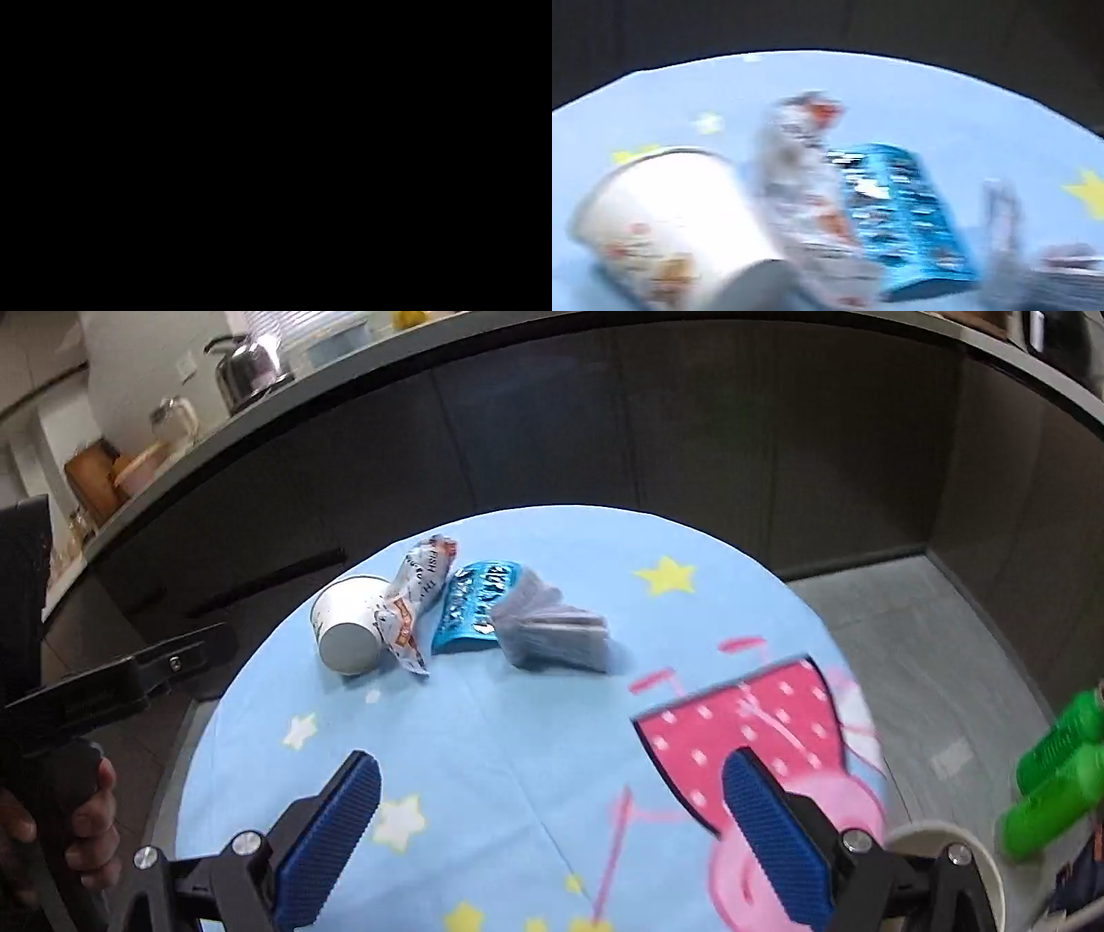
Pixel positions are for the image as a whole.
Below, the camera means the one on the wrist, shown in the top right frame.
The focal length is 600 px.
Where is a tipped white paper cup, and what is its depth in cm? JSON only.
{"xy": [684, 254], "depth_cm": 23.3}
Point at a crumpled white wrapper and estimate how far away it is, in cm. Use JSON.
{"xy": [816, 220], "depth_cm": 26.5}
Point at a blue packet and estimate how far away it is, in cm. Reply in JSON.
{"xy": [906, 220], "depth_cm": 31.2}
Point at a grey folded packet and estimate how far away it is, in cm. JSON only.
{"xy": [1052, 282], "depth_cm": 27.8}
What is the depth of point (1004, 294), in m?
0.282
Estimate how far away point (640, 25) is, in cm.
75.8
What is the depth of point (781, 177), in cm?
28.6
